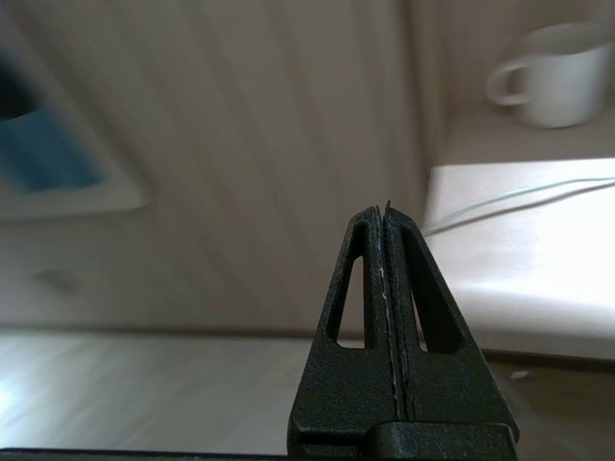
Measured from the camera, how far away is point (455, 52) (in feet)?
1.691

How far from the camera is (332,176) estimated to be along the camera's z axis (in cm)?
72.6

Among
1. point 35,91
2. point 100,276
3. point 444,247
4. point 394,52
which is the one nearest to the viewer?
point 444,247

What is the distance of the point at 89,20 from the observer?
2.141ft

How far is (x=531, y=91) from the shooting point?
45.5 cm

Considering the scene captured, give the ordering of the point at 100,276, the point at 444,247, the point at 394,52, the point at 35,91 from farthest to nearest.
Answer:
1. the point at 100,276
2. the point at 35,91
3. the point at 394,52
4. the point at 444,247

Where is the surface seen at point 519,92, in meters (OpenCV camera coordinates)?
(0.251, -0.164, 0.474)

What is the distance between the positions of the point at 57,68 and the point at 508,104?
27.77 inches

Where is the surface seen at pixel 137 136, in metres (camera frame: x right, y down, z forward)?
(-0.304, -0.170, 0.783)

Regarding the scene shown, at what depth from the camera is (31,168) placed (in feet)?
3.013

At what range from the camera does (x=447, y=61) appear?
52.5cm

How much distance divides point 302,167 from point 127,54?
321mm

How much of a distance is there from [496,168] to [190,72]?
482 millimetres

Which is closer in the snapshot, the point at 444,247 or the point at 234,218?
the point at 444,247

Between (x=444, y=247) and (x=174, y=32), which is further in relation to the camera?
(x=174, y=32)

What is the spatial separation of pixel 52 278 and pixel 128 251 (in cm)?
35.4

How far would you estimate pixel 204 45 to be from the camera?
630 millimetres

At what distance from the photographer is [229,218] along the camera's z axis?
0.864 metres

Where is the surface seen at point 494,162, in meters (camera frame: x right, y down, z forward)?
(0.211, -0.076, 0.454)

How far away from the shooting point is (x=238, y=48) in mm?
617

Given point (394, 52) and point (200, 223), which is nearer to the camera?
point (394, 52)

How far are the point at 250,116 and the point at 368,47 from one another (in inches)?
8.92

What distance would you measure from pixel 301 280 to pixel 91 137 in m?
0.498
